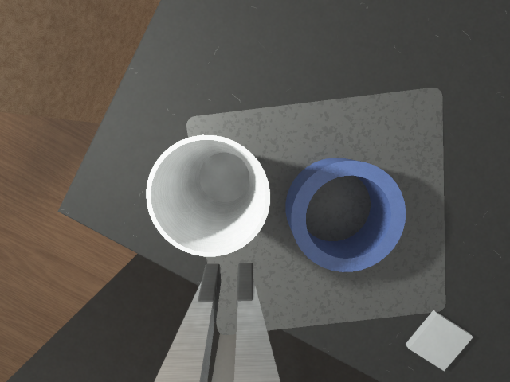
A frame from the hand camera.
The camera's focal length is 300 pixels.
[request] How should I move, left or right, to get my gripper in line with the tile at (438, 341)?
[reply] Right
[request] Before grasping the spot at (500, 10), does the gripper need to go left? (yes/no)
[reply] No
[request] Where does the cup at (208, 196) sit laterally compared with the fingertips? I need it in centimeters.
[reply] 3.3 centimeters to the left
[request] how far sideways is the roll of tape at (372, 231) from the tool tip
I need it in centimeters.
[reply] 12.9 centimeters to the right
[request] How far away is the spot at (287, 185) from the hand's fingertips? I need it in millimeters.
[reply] ~190 millimeters
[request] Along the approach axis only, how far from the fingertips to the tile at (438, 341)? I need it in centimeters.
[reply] ~13.3 centimeters
